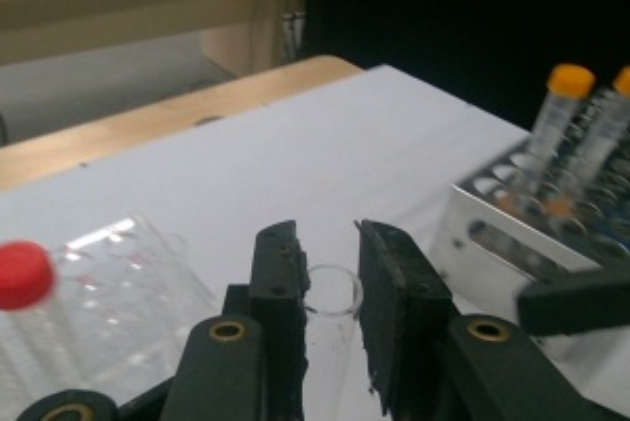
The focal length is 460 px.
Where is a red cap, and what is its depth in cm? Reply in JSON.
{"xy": [15, 267], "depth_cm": 13.9}
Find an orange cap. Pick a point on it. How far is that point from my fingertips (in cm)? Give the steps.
Where the fingertips would meet: pixel (321, 262), depth ~ 11.2 cm
Orange cap: pixel (571, 79), depth ~ 27.0 cm
Ahead = object depth - fingertip depth = 27.0 - 11.2 = 15.8 cm
Right of the fingertips ~ 16.2 cm
Down from the fingertips ~ -10.5 cm
Total distance = sqrt(ahead**2 + right**2 + down**2) = sqrt(15.8**2 + 16.2**2 + (-10.5)**2) = 24.9 cm
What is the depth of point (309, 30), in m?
1.456
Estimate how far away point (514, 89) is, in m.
0.953
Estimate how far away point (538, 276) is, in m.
0.263
